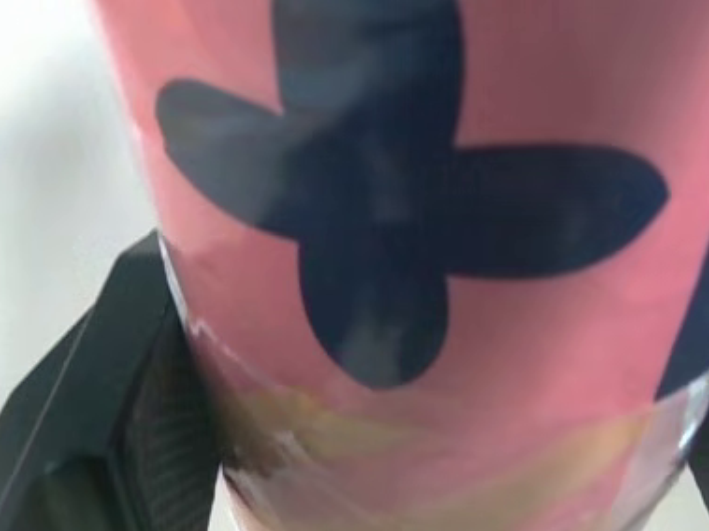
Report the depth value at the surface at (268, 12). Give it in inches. 1.9 in
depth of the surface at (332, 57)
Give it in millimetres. 49 mm
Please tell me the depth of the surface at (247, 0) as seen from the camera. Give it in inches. 1.9 in
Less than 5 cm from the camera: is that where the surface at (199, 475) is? Nope
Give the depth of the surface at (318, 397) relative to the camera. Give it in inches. 2.3 in
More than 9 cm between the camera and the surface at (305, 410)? Nope
